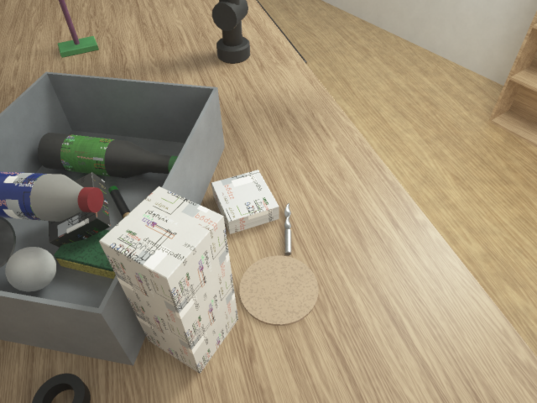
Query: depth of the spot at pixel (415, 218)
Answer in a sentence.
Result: In camera coordinates, the spot at pixel (415, 218) has a depth of 62.4cm.
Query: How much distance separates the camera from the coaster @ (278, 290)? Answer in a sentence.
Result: From where the picture was taken, the coaster @ (278, 290) is about 53.8cm away.
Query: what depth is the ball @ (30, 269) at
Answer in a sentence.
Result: Looking through the camera, the ball @ (30, 269) is about 51.0cm away.
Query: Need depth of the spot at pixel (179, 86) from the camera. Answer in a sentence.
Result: In this image, the depth of the spot at pixel (179, 86) is roughly 66.8cm.
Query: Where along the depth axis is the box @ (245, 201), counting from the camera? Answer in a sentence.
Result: From the lens, the box @ (245, 201) is about 61.3cm away.
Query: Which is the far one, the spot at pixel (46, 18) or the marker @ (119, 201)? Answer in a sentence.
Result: Of the spot at pixel (46, 18) and the marker @ (119, 201), the one with the larger depth is the spot at pixel (46, 18).
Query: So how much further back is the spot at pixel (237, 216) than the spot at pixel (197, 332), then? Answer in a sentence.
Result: The depth offset of the spot at pixel (237, 216) relative to the spot at pixel (197, 332) is 17.3cm.
